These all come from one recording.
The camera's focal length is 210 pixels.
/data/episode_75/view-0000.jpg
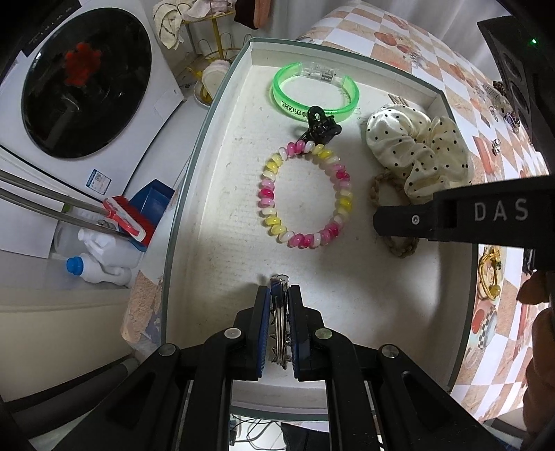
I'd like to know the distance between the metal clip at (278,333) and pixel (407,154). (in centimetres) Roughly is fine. The distance separating the metal clip at (278,333) and pixel (407,154) is roughly 15 cm.
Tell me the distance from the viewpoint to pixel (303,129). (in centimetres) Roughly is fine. Pixel (303,129) sits 15 cm from the camera.
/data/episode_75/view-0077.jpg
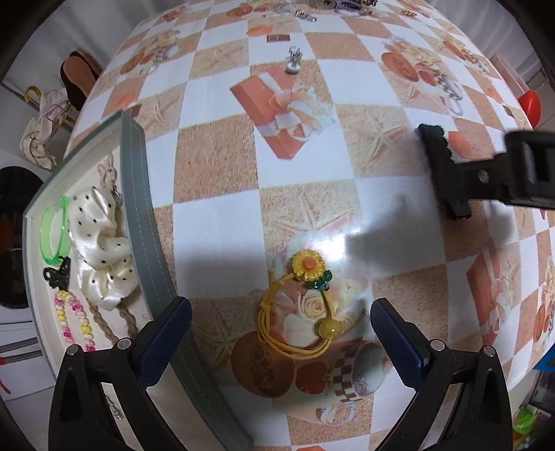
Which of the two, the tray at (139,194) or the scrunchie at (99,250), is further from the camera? Comparing the tray at (139,194) with the scrunchie at (99,250), the object at greater depth is the tray.
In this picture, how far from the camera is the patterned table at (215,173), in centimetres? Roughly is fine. The camera sees the patterned table at (215,173) at a depth of 14 cm.
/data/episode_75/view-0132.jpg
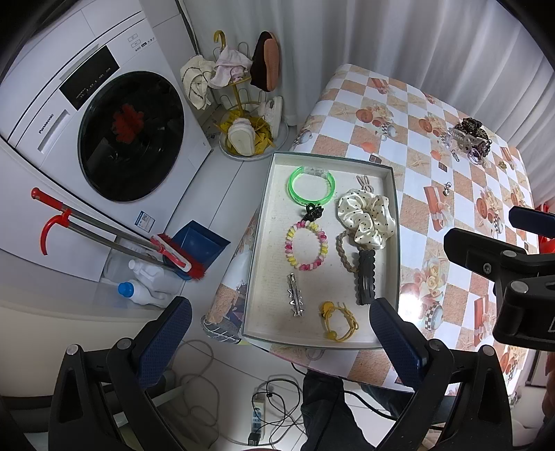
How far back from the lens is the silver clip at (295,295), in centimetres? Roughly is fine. The photo places the silver clip at (295,295) at a depth of 30 cm.
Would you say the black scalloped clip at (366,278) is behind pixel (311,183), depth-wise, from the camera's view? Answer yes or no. no
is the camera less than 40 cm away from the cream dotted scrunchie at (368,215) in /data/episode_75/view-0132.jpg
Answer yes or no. yes
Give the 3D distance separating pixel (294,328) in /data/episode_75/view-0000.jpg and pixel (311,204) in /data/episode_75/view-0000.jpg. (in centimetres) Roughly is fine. Measured in 3D, the distance from pixel (294,328) in /data/episode_75/view-0000.jpg to pixel (311,204) in /data/episode_75/view-0000.jpg is 9 cm.
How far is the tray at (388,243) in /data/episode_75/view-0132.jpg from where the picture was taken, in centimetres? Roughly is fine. The estimated depth of the tray at (388,243) in /data/episode_75/view-0132.jpg from the camera is 31 cm.
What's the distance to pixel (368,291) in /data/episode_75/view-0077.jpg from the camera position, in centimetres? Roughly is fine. As far as I can tell, pixel (368,291) in /data/episode_75/view-0077.jpg is 12 cm from the camera.
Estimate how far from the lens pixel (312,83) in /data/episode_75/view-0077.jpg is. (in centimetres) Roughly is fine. Along the camera's viewing axis, pixel (312,83) in /data/episode_75/view-0077.jpg is 15 cm out.
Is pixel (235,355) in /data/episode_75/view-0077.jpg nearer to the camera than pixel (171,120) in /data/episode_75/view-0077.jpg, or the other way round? From the camera's viewpoint, the closer of pixel (171,120) in /data/episode_75/view-0077.jpg and pixel (235,355) in /data/episode_75/view-0077.jpg is pixel (235,355) in /data/episode_75/view-0077.jpg.
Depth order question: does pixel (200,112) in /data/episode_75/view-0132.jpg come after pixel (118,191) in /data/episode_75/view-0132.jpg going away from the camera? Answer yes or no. yes
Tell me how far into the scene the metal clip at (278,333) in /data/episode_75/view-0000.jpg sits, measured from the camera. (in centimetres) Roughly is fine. The range from the camera to the metal clip at (278,333) in /data/episode_75/view-0000.jpg is 12 cm.
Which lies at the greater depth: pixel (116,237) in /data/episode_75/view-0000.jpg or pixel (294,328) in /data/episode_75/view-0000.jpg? Of pixel (116,237) in /data/episode_75/view-0000.jpg and pixel (294,328) in /data/episode_75/view-0000.jpg, the camera is farther from pixel (116,237) in /data/episode_75/view-0000.jpg.
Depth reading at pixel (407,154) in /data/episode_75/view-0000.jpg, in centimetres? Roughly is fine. The depth of pixel (407,154) in /data/episode_75/view-0000.jpg is 13 cm.
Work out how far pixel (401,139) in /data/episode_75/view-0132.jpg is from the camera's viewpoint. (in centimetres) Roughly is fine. Relative to the camera, pixel (401,139) in /data/episode_75/view-0132.jpg sits at a depth of 39 cm.
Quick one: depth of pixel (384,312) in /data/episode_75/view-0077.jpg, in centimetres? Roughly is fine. The photo places pixel (384,312) in /data/episode_75/view-0077.jpg at a depth of 9 cm.
